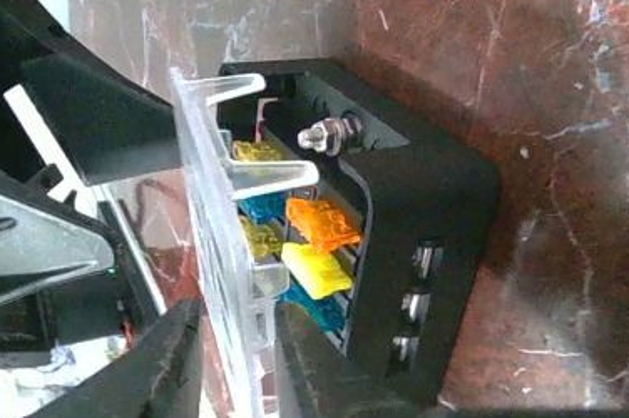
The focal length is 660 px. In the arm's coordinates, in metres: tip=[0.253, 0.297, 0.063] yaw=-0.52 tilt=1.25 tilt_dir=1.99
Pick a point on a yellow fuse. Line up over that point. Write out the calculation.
Yellow fuse: at (313, 268)
Going straight down, the gripper lands at: (324, 294)
Gap right in the image ≈ -0.002 m
Gap up in the image ≈ 0.007 m
Image right, in the arm's axes = (cos(yaw), sin(yaw)) = (cos(-0.52), sin(-0.52)) = (0.868, -0.497)
Image up, in the arm's axes = (-sin(yaw), cos(yaw)) = (0.497, 0.868)
Move = gap right * image right + gap up * image up = -0.002 * (0.868, -0.497) + 0.007 * (0.497, 0.868) = (0.002, 0.007) m
Goal = tip + move = (0.253, 0.297) + (0.002, 0.007) = (0.255, 0.304) m
Length of the move = sqrt(0.002^2 + 0.007^2) = 0.007 m
Lined up to begin with (within 0.02 m)? 0.007 < 0.02, so yes
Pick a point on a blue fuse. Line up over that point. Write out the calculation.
Blue fuse: at (335, 320)
Going straight down, the gripper lands at: (324, 294)
Gap right in the image ≈ 0.000 m
Gap up in the image ≈ -0.007 m
Image right, in the arm's axes = (cos(yaw), sin(yaw)) = (cos(-0.52), sin(-0.52)) = (0.868, -0.497)
Image up, in the arm's axes = (-sin(yaw), cos(yaw)) = (0.497, 0.868)
Move = gap right * image right + gap up * image up = 0.000 * (0.868, -0.497) + (-0.007) * (0.497, 0.868) = (-0.003, -0.006) m
Goal = tip + move = (0.253, 0.297) + (-0.003, -0.006) = (0.250, 0.291) m
Length of the move = sqrt((-0.003)^2 + (-0.006)^2) = 0.007 m
Lined up to begin with (within 0.02 m)? 0.007 < 0.02, so yes
